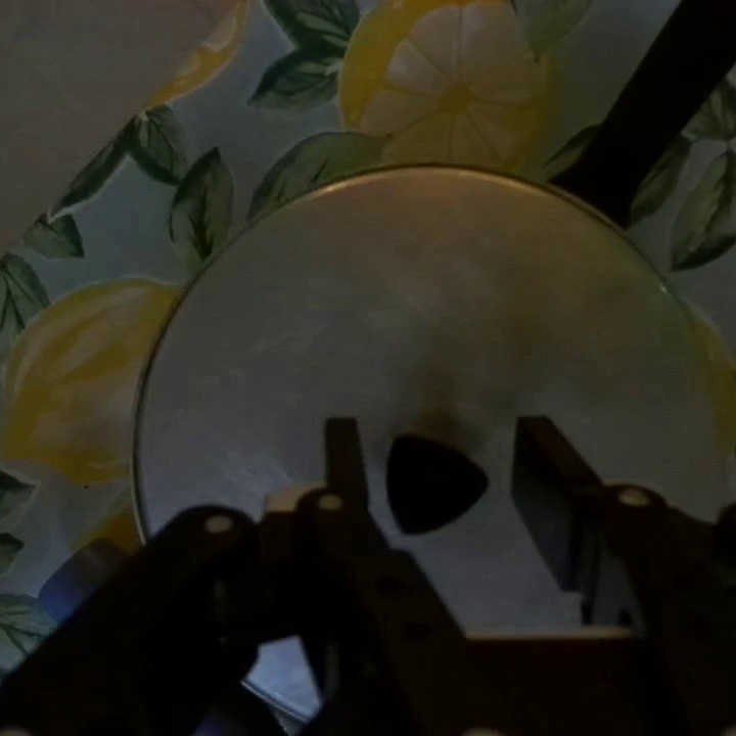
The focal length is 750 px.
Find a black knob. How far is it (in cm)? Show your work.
Location: (430, 484)
Edge pixels: (385, 483), (485, 489)
Size in the image = √((485 - 385)² + (489 - 483)²) = 100 px
Real size ≈ 2.3 cm
Depth = focal length × real size / size in the image = 750 × 2.3 / 100 = 17.2 cm
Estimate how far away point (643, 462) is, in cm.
17.7
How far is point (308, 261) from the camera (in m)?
0.179
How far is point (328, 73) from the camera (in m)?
0.266
